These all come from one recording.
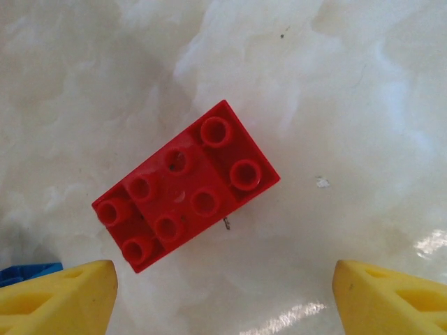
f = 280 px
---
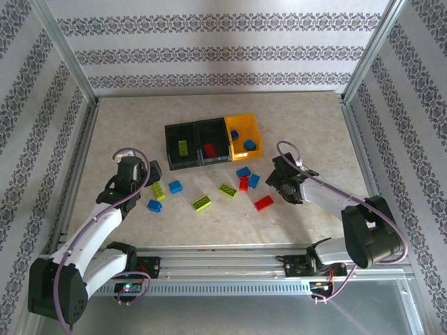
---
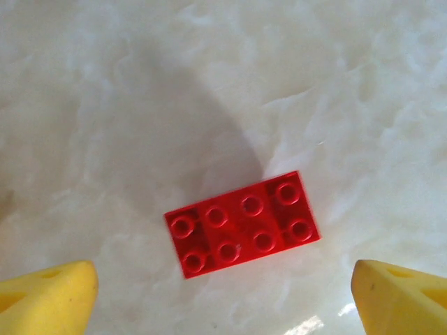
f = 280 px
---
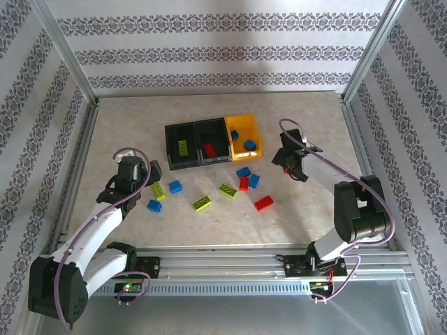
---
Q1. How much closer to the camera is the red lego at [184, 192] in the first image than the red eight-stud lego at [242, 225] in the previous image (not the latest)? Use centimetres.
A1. 3cm

